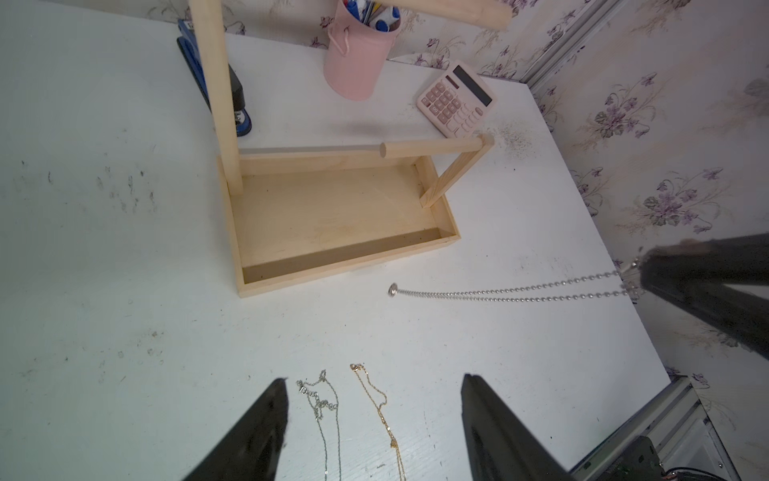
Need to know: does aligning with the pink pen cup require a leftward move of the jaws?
Yes
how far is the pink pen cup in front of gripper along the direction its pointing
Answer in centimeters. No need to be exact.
Around 39 centimetres
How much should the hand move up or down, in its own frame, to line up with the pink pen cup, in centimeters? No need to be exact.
14 centimetres up
